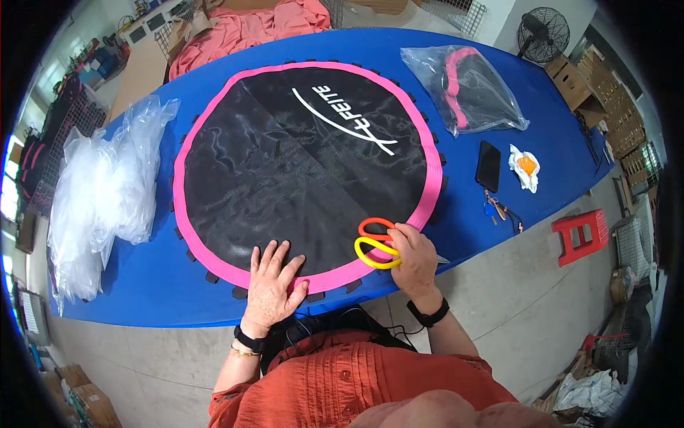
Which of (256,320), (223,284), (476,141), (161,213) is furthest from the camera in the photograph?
(476,141)

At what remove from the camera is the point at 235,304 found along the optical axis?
0.418 m

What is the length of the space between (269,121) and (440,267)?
56.4cm

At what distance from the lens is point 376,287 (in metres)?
0.447

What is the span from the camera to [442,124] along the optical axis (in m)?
0.541

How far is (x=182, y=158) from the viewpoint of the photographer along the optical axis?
1.651ft

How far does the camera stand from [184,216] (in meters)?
0.459

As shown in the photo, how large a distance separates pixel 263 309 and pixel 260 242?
14.6cm

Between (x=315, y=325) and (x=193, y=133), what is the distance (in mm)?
660

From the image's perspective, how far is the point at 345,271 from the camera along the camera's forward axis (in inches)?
17.02

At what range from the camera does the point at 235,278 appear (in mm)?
419

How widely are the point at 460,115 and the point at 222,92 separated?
2.455 ft

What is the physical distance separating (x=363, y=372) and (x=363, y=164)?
418 mm

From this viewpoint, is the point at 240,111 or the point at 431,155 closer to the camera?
the point at 431,155

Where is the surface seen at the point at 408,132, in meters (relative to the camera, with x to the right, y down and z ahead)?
(0.187, -0.228, 0.526)

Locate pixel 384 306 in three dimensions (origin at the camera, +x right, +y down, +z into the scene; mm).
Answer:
(250, 466, 1093)

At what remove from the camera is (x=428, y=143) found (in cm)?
50.9

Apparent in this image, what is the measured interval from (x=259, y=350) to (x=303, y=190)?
351 mm

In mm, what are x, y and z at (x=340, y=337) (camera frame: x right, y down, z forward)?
(7, 260, 435)

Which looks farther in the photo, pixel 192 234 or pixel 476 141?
pixel 476 141

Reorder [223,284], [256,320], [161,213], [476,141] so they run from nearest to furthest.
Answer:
1. [256,320]
2. [223,284]
3. [161,213]
4. [476,141]

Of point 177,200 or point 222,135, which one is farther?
point 222,135

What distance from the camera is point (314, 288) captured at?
1.375 feet
